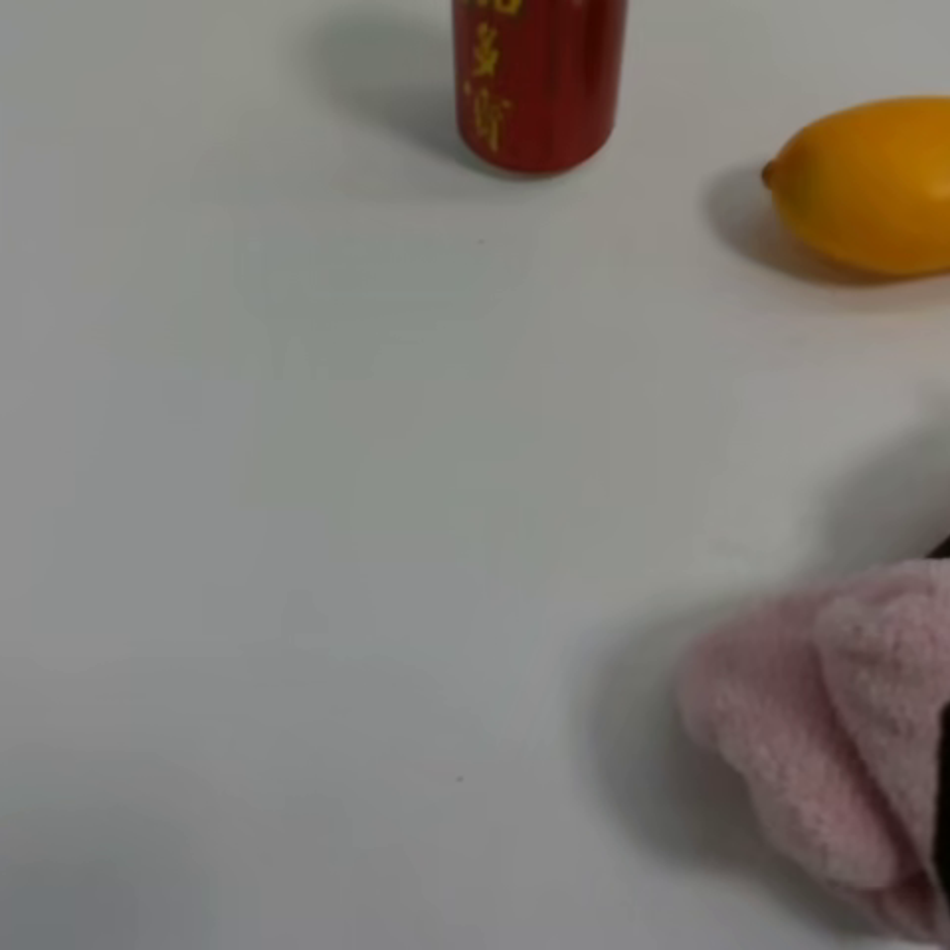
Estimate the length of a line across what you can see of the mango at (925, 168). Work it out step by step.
Real span ≈ 5.7 cm
Edge pixels: (921, 98), (933, 274)
Span in pixels = √((933 - 921)² + (274 - 98)²) = 176 px
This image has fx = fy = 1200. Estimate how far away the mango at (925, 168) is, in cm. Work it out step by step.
Distance from the camera = focal length × real span / span in pixels = 1200 × 5.7 / 176 = 38.9 cm
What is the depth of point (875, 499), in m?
0.375
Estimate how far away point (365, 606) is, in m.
0.362
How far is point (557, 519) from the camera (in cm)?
37.7
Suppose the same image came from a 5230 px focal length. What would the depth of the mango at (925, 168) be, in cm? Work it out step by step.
Distance from the camera = focal length × real span / span in pixels = 5230 × 5.7 / 176 = 169.4 cm
